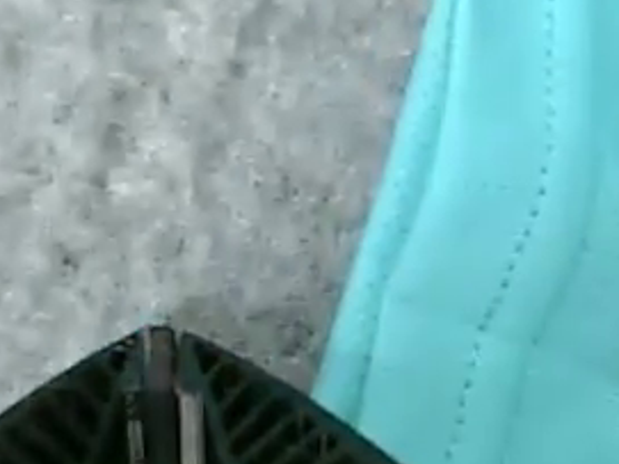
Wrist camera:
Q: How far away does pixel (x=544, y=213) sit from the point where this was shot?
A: 12.5 cm
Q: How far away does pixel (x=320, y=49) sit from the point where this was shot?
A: 12.6 cm
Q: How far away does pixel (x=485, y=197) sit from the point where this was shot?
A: 12.6 cm
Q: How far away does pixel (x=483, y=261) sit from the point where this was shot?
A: 12.6 cm
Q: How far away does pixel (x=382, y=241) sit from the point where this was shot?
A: 12.8 cm
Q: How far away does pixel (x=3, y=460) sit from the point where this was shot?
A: 10.0 cm
